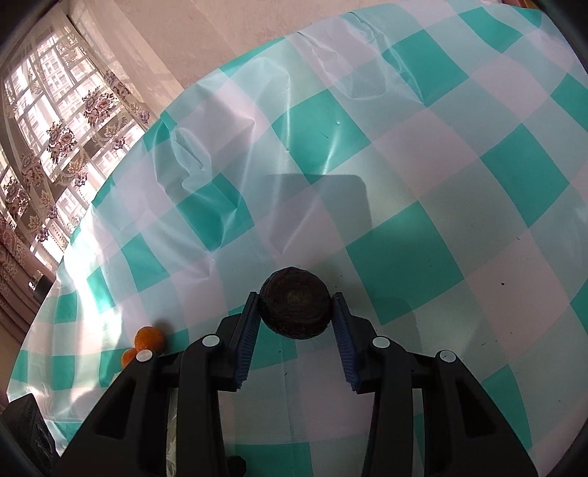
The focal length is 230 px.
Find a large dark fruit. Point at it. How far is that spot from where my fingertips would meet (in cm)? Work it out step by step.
Where the fingertips would meet: at (297, 305), depth ≈ 12.9 cm
Large dark fruit: at (294, 300), depth ≈ 11.2 cm
Ahead = object depth - fingertip depth = 11.2 - 12.9 = -1.7 cm
Right of the fingertips ≈ -0.1 cm
Down from the fingertips ≈ -0.8 cm
Straight-line distance = √(ahead² + right² + down²) = √((-1.7)² + (-0.1)² + (-0.8)²) = 1.9 cm
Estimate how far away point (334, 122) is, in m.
0.147
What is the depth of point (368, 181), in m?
0.145
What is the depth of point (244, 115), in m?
0.147
